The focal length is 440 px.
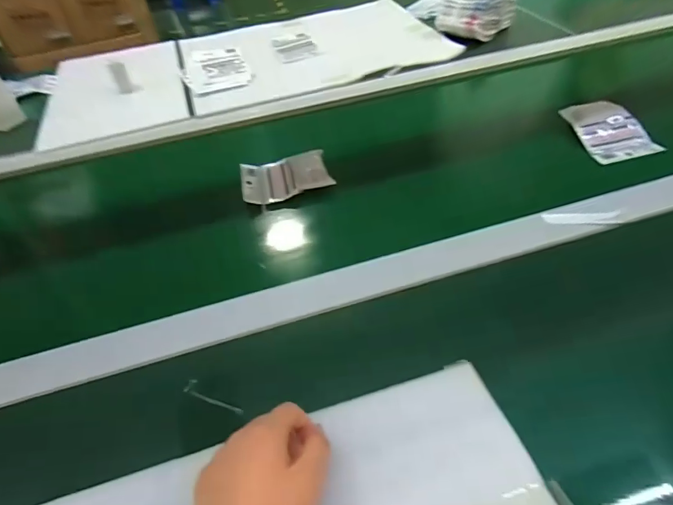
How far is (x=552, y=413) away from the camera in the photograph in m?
0.612

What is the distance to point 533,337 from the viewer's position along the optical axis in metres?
0.648

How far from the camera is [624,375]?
0.571 metres

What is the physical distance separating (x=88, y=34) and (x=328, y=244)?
1971 mm

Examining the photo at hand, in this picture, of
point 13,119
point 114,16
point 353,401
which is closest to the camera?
point 353,401

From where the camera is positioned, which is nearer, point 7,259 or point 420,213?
point 420,213

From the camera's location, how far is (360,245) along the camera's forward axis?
74.2 cm

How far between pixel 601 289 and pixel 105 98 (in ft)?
3.018

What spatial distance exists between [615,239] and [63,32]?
2.445m

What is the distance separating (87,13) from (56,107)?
4.871 ft

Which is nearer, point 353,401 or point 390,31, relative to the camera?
point 353,401

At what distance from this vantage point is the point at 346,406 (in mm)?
387

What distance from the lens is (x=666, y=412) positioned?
530 millimetres

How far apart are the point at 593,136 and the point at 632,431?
0.418 meters

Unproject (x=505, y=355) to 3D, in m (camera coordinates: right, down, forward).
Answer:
(0.256, 0.156, 0.661)

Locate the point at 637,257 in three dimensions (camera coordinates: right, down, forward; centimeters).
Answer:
(39.5, 0.6, 57.1)

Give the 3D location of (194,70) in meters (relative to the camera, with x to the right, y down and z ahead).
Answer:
(-0.300, -0.385, 0.920)

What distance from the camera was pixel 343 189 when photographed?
746 millimetres

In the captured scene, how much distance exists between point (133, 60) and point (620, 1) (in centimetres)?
135.9

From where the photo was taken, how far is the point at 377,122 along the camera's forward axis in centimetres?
74.9

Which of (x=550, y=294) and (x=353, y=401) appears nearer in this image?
(x=353, y=401)

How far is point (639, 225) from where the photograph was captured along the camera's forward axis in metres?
0.568

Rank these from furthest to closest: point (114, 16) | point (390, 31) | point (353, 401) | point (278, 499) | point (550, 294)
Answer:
point (114, 16)
point (390, 31)
point (550, 294)
point (353, 401)
point (278, 499)
